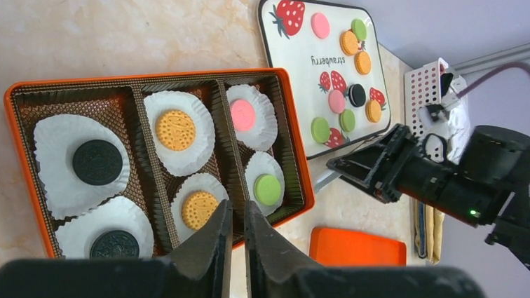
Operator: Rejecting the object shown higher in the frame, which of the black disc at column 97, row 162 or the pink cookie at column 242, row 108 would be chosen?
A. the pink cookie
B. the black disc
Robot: B. the black disc
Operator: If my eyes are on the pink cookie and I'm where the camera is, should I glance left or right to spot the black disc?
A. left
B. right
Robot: A. left
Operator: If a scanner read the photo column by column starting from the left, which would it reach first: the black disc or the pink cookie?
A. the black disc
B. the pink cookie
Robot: A. the black disc
